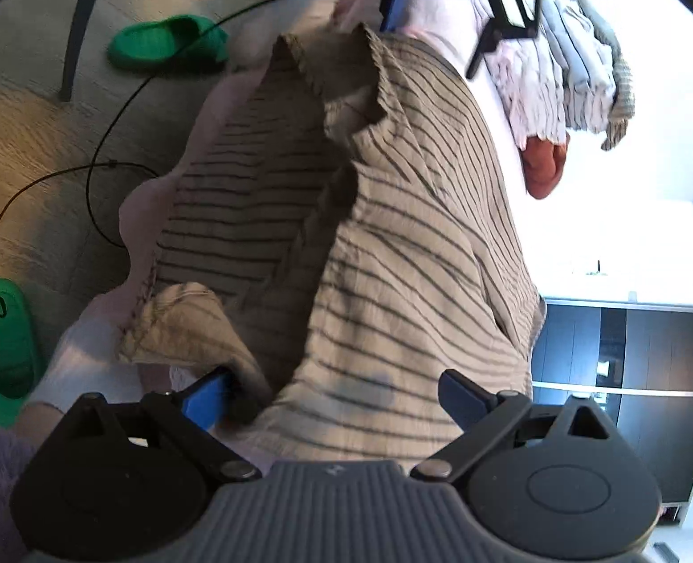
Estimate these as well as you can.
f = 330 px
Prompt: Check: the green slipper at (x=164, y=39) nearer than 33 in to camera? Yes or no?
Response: Yes.

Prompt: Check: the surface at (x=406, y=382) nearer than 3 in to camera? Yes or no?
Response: No.

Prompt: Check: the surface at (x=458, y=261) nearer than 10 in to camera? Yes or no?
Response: Yes.

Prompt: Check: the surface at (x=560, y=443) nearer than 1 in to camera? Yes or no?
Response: No.

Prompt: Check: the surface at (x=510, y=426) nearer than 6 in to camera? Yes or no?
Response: Yes.

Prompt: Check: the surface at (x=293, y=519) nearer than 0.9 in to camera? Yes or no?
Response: No.

